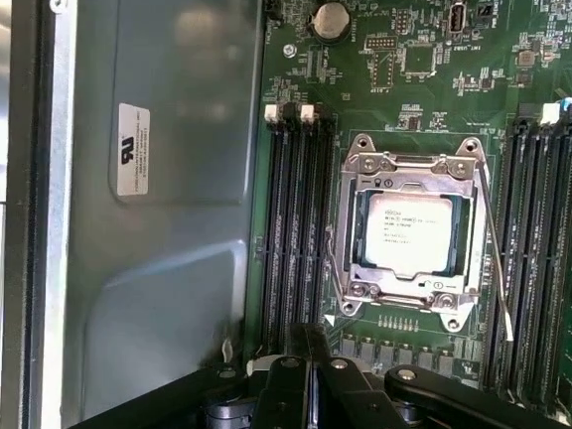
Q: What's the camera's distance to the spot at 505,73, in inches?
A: 7.8 in
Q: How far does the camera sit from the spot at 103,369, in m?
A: 0.132 m
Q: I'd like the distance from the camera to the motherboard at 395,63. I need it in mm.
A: 213 mm
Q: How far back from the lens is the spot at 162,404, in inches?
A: 3.6 in
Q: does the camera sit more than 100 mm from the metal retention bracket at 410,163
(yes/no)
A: yes
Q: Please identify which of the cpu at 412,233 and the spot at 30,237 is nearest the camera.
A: the spot at 30,237
